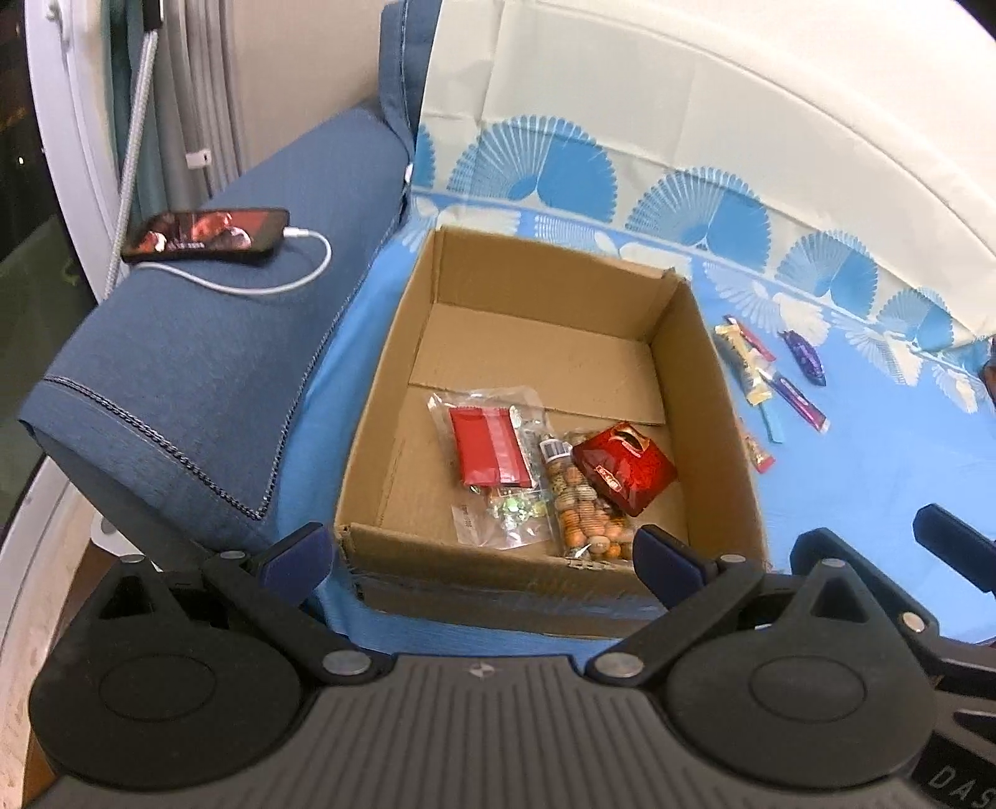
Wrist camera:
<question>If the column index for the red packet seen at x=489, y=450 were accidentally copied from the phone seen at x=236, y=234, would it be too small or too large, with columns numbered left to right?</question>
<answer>Too small</answer>
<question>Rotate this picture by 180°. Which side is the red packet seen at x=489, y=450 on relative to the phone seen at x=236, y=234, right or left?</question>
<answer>Left</answer>
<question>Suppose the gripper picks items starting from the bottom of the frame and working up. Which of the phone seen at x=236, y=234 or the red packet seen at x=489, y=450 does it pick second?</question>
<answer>The phone</answer>
